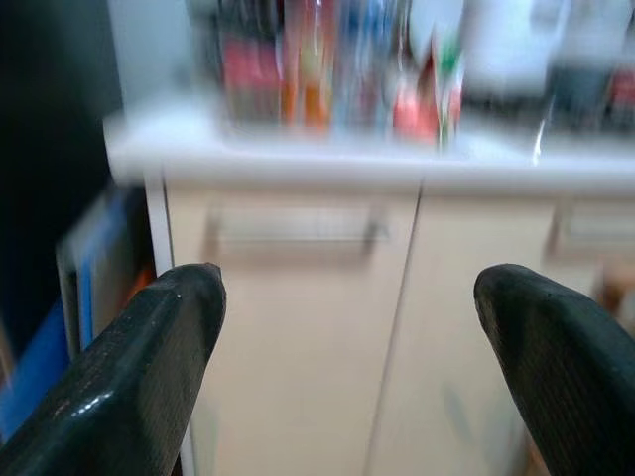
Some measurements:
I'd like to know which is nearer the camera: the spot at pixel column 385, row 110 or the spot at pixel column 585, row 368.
Between the spot at pixel column 385, row 110 and the spot at pixel column 585, row 368, the one more in the foreground is the spot at pixel column 585, row 368.

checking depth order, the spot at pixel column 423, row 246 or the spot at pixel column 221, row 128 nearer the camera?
Of the spot at pixel column 423, row 246 and the spot at pixel column 221, row 128, the one in front from the camera's view is the spot at pixel column 221, row 128.

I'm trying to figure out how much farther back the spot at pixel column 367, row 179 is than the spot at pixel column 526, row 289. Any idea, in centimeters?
Depth-wise, the spot at pixel column 367, row 179 exceeds the spot at pixel column 526, row 289 by 37.2 centimetres.

